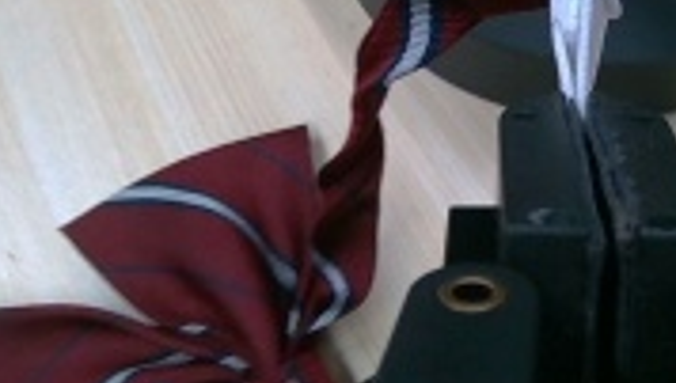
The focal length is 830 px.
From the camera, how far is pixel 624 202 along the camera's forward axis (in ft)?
0.250

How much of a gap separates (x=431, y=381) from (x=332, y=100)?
0.159 meters

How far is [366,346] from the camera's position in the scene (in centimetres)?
19.1

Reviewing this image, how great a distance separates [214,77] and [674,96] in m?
0.118

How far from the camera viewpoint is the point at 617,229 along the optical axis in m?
0.074

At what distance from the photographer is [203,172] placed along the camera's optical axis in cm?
20.8

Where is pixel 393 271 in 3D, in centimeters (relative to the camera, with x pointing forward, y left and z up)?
(19.7, -1.4, -1.8)

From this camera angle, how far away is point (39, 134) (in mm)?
224

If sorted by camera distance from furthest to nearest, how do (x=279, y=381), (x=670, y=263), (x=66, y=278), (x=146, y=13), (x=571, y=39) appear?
(x=146, y=13), (x=66, y=278), (x=279, y=381), (x=571, y=39), (x=670, y=263)

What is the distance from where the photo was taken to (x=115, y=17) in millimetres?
235

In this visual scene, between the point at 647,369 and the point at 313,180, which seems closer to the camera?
the point at 647,369

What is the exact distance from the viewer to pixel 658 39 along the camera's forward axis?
206mm

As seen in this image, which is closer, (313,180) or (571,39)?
(571,39)

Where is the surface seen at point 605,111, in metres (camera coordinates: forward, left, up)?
(0.096, -0.032, 0.009)

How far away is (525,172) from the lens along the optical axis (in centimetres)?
8.3

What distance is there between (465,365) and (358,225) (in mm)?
136

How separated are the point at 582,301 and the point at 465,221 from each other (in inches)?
0.68

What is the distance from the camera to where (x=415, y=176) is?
204 millimetres

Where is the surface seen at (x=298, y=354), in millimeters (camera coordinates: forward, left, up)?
(191, 8, -35)

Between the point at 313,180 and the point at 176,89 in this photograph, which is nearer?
the point at 313,180

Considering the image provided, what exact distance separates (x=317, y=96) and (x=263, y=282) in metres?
0.052

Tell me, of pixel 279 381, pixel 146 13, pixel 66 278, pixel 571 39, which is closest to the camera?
pixel 571 39

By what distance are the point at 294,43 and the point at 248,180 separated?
0.043 m
